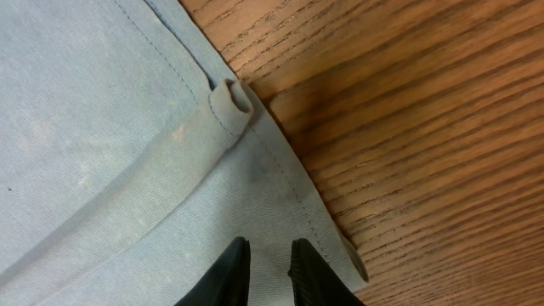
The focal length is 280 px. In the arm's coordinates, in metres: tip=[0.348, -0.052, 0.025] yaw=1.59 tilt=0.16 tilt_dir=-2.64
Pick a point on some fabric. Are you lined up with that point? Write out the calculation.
Fabric: pixel (151, 170)
Spot straight below the gripper: (274, 209)
Gap right in the picture ≈ -0.057 m
Gap up in the picture ≈ 0.016 m
Picture right, in the arm's axes = (cos(yaw), sin(yaw)) = (cos(1.59), sin(1.59)) = (-0.019, 1.000)
Picture up, in the arm's axes = (-sin(yaw), cos(yaw)) = (-1.000, -0.019)
Move = gap right × picture right + gap up × picture up = -0.057 × (-0.019, 1.000) + 0.016 × (-1.000, -0.019) = (-0.015, -0.057) m
Target = tip + move = (0.348, -0.052) + (-0.015, -0.057) = (0.333, -0.109) m
Distance to move = √((-0.015)² + (-0.057)²) = 0.059 m
Lined up (within 0.02 m)? 0.059 ≥ 0.02, so no
